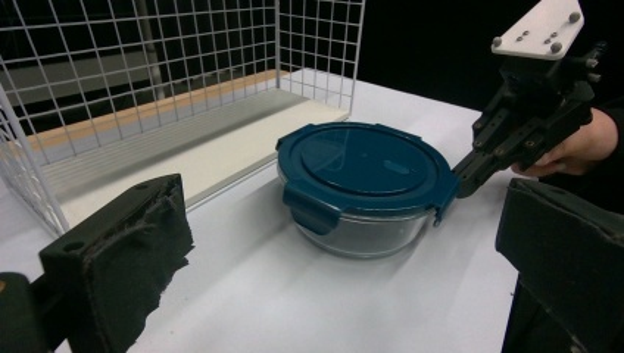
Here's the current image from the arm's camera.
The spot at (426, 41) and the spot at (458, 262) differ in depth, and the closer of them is the spot at (458, 262).
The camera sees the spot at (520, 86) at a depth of 27.4 cm.
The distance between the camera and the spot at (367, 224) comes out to 23.0 cm.
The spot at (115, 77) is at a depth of 43.7 cm.
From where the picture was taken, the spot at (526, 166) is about 26.6 cm away.
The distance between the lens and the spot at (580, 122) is 25.8 cm.
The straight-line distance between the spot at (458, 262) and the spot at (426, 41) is 56.4 cm.
